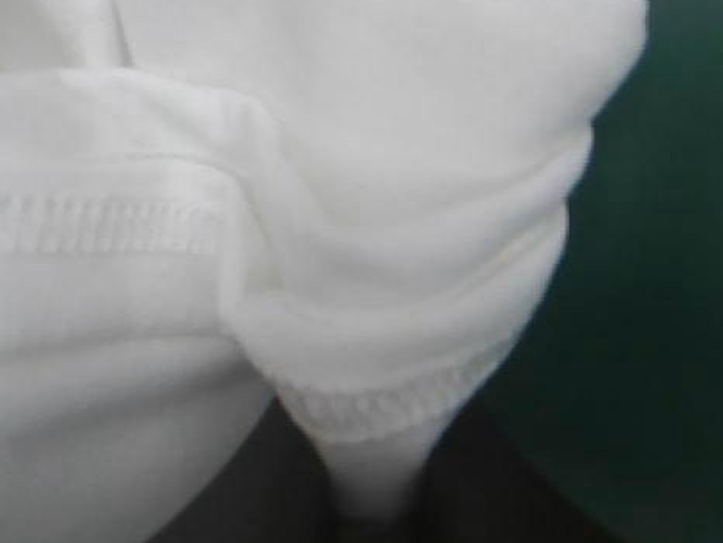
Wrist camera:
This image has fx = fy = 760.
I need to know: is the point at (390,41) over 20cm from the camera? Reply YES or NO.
NO
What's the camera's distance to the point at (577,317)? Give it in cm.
11.6cm
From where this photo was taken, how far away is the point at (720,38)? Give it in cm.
9.7cm
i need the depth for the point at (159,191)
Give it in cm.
12.4cm
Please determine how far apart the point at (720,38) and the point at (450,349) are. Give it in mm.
53mm
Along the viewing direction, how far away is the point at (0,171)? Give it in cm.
12.1cm
